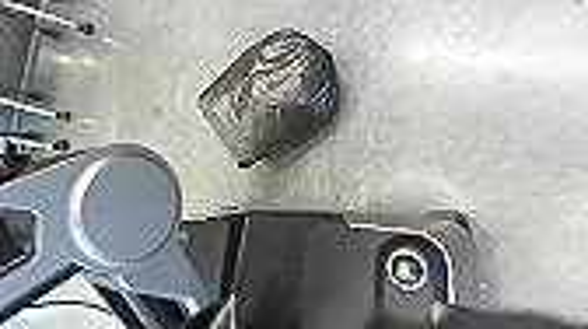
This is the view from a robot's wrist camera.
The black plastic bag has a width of 31.6 centimeters.
